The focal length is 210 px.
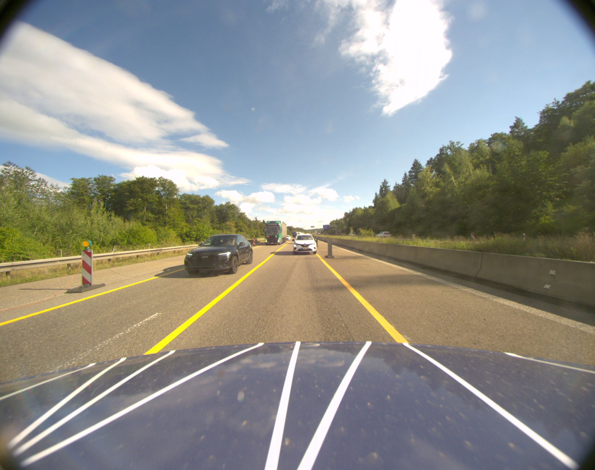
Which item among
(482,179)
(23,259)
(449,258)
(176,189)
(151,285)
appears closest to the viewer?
(151,285)

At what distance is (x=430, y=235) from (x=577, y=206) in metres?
22.9

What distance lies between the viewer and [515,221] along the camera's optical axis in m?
28.2

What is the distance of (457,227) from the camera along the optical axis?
114 ft

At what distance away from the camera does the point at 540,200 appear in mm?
26048

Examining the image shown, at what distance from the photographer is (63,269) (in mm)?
9731

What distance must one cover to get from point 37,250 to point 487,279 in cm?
2559

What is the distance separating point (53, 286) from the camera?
7432 millimetres

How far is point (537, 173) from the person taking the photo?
27.0 meters

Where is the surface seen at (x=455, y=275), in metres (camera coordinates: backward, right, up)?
(-7.29, 5.46, -1.33)

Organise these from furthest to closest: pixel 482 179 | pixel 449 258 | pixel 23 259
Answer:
pixel 482 179 → pixel 23 259 → pixel 449 258

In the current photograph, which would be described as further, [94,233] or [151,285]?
[94,233]

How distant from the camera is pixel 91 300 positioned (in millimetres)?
5786

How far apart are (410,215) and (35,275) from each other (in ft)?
196

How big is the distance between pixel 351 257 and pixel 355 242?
7407 millimetres

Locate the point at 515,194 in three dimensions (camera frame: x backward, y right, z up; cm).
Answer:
(-2756, 2864, 572)

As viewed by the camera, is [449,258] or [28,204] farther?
[28,204]

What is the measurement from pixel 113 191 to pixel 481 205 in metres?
103

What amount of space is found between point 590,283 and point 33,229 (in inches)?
1536

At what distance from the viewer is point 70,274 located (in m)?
9.08

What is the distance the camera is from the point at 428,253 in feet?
29.8

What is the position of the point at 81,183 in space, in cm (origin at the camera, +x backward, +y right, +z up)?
(-7125, -7410, 1832)
